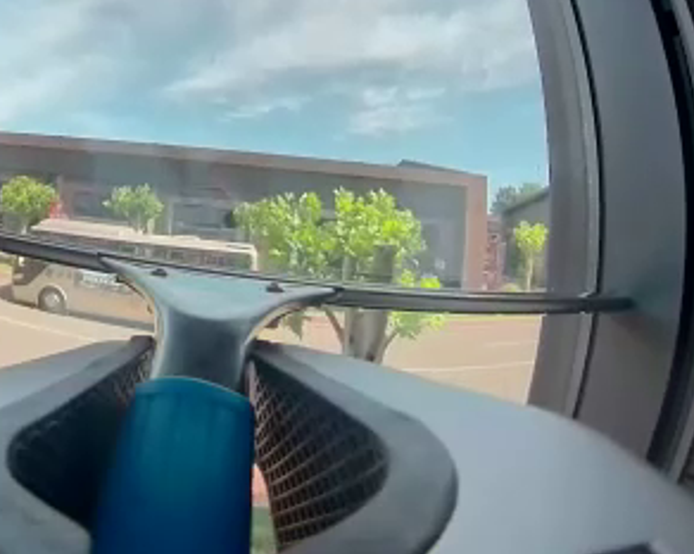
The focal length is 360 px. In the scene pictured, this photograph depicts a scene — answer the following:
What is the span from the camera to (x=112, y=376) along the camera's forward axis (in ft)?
0.26

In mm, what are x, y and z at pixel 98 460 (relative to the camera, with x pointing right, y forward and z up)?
(-56, 76, -51)

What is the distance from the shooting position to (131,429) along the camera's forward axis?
80 mm

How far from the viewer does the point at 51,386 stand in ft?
0.20

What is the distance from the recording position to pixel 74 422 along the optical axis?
6.3 centimetres

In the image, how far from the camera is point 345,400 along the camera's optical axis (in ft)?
0.27

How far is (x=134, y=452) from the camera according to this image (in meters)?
0.08

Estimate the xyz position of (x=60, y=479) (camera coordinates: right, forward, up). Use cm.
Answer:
(-5.4, 6.1, -4.8)

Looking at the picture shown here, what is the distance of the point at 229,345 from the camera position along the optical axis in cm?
9.8

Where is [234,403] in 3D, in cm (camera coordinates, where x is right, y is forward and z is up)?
(-2.7, 9.3, -3.4)

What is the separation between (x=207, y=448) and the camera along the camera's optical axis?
0.278 ft

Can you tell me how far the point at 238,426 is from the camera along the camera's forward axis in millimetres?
92
